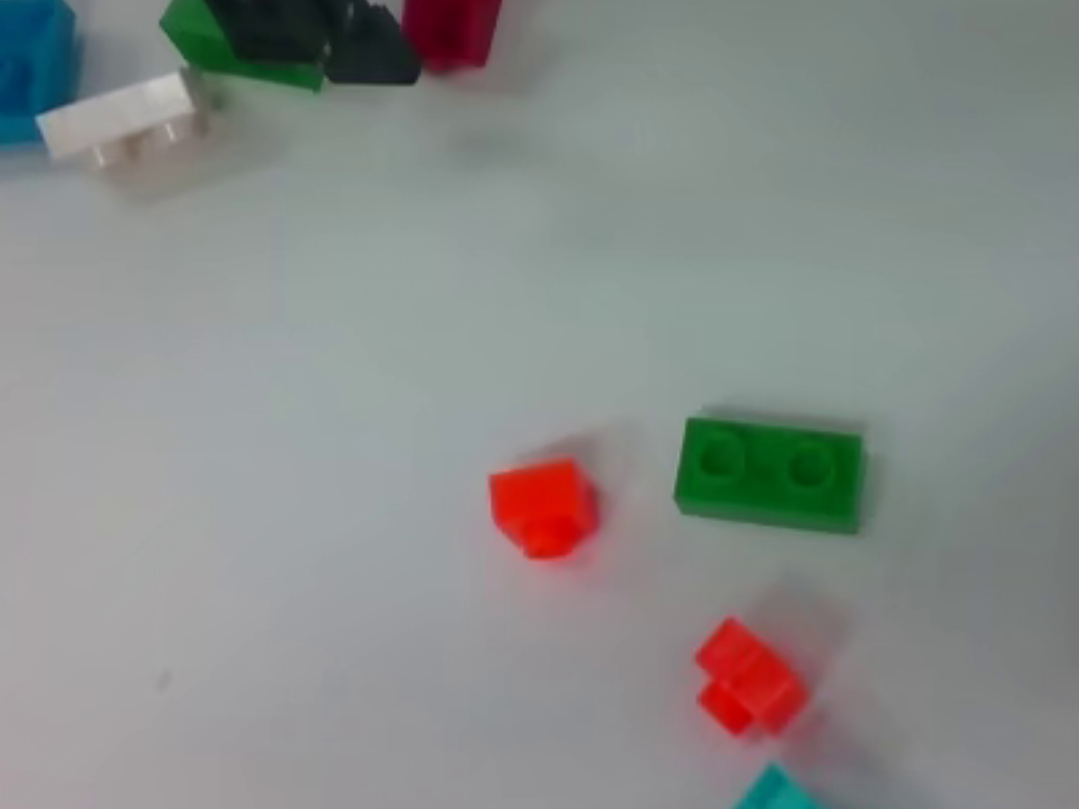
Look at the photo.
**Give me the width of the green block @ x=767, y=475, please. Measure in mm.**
Something like 17 millimeters.

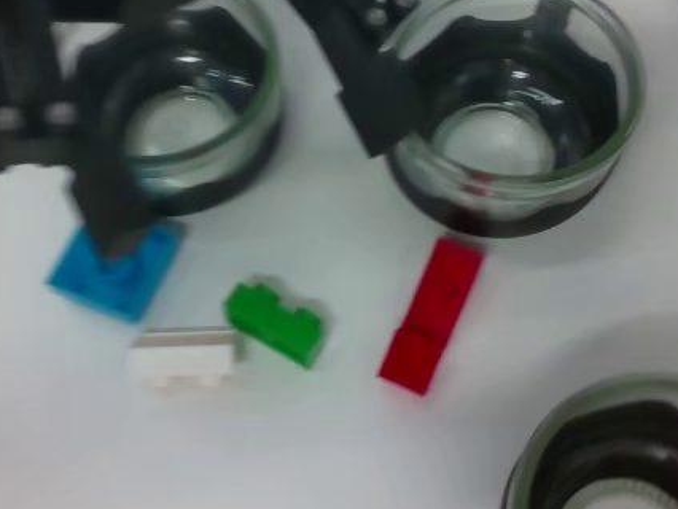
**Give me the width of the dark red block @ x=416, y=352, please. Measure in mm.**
Something like 14 millimeters.

